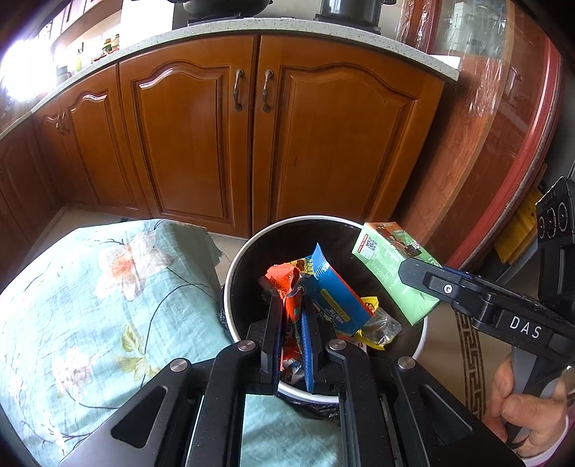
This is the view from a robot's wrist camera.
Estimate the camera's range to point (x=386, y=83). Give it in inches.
about 13.7in
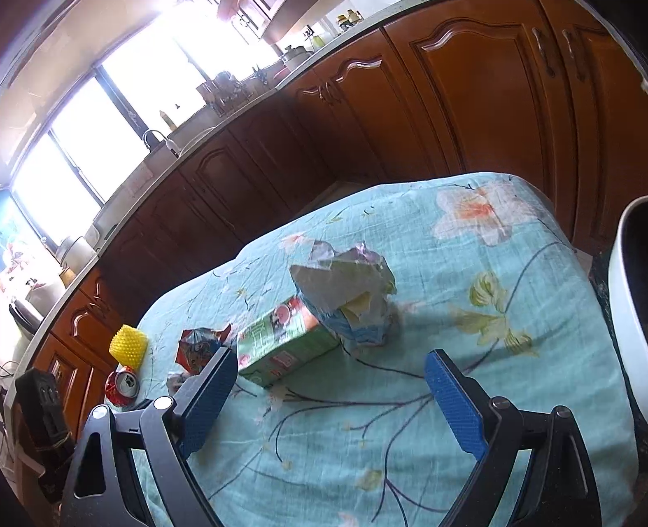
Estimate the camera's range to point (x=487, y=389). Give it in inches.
about 4.2in
